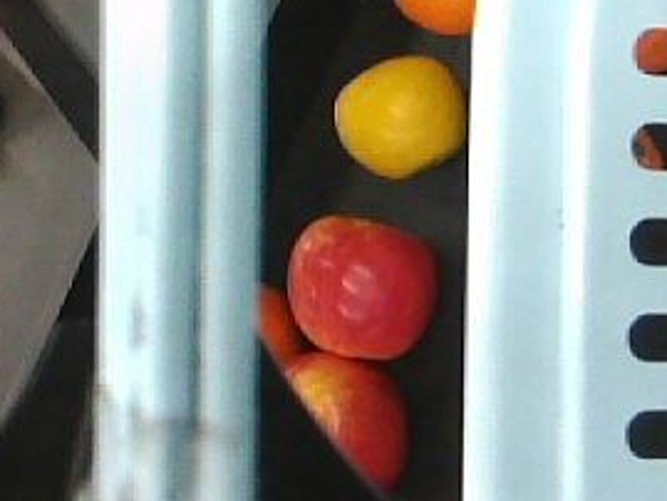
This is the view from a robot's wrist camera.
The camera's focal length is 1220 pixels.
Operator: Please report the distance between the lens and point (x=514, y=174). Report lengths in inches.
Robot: About 8.9 inches from the camera.
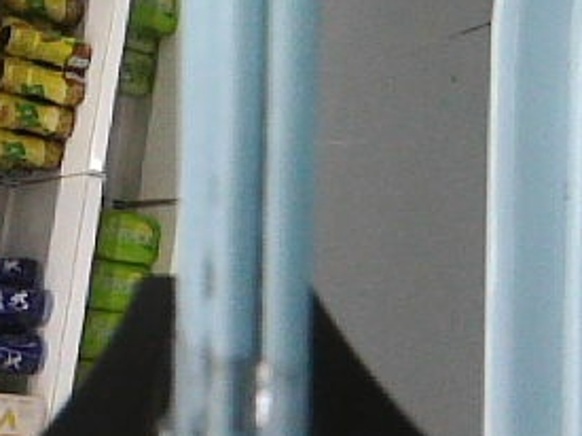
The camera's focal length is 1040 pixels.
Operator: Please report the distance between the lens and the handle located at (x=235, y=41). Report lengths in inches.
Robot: About 3.7 inches from the camera.
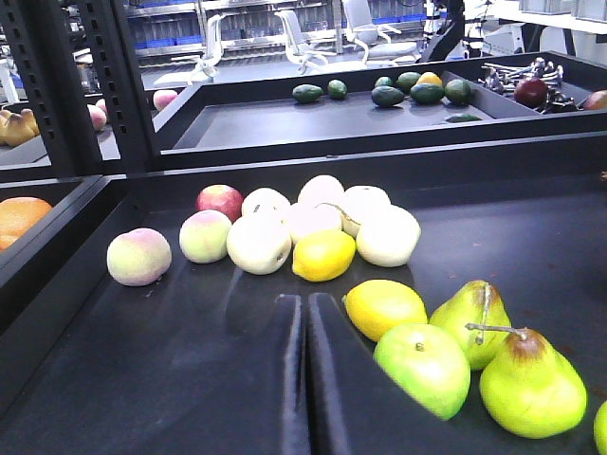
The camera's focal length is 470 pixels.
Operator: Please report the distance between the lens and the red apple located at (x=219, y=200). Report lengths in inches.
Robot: About 29.0 inches from the camera.
